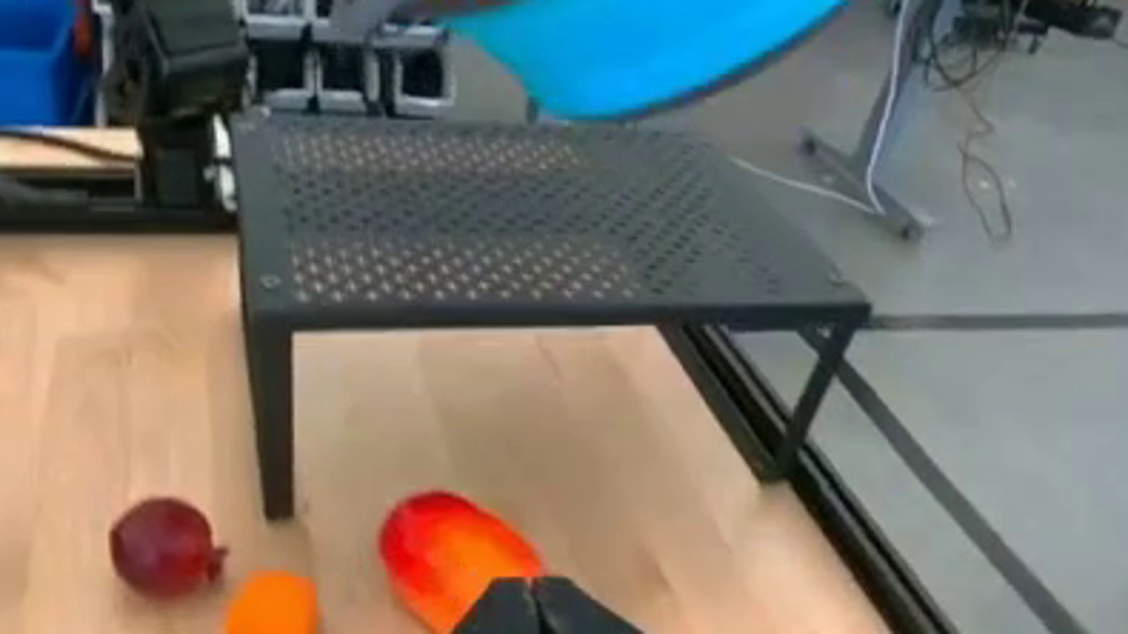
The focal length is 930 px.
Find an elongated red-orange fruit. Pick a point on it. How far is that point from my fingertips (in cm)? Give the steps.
Where the fingertips would meet: pixel (524, 613), depth ~ 10.9 cm
Elongated red-orange fruit: pixel (452, 549), depth ~ 43.4 cm
Forward = object depth - fingertip depth = 43.4 - 10.9 = 32.5 cm
Right of the fingertips ~ -0.2 cm
Down from the fingertips ~ 2.5 cm
Total distance = sqrt(forward**2 + right**2 + down**2) = sqrt(32.5**2 + (-0.2)**2 + 2.5**2) = 32.6 cm
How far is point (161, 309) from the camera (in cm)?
63.0
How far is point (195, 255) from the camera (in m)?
0.689
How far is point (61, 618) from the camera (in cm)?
43.5
